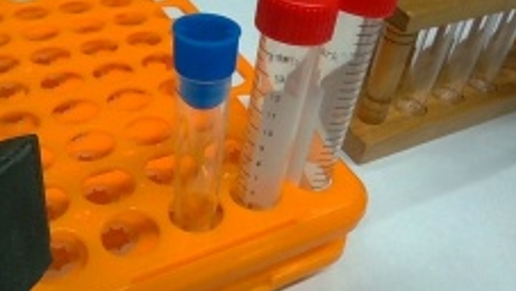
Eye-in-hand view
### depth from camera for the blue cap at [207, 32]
Approximately 12.0 centimeters.

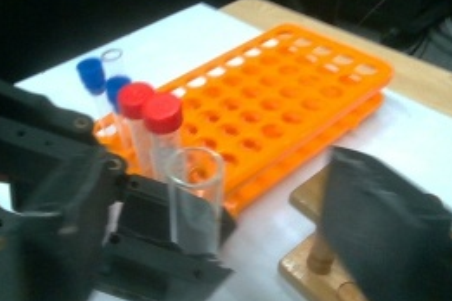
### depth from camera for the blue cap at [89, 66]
Approximately 23.0 centimeters.

